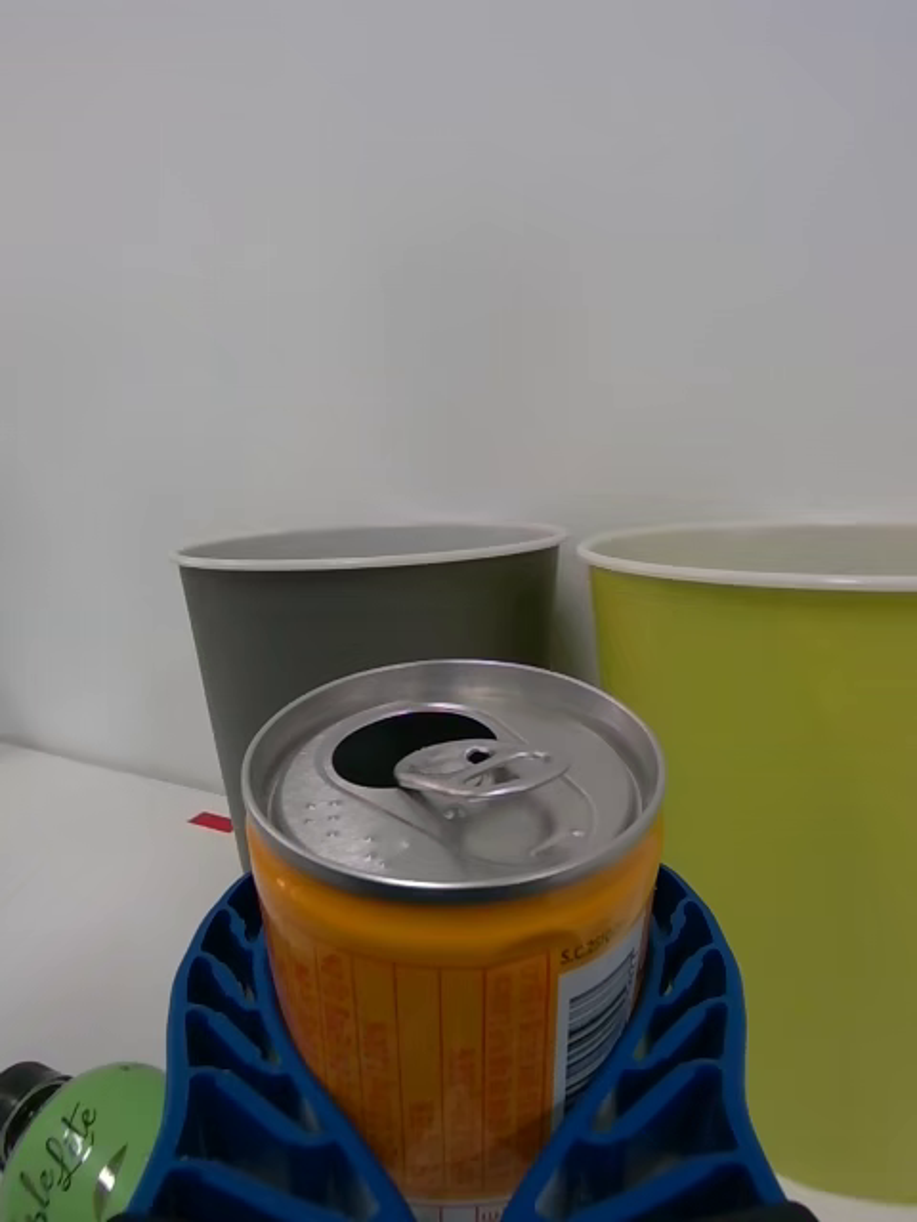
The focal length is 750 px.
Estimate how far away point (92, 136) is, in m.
0.546
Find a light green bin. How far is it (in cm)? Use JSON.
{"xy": [763, 823], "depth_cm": 25.0}
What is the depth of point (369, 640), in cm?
31.4
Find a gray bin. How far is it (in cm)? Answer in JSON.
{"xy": [373, 642], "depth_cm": 31.5}
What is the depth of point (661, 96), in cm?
37.7
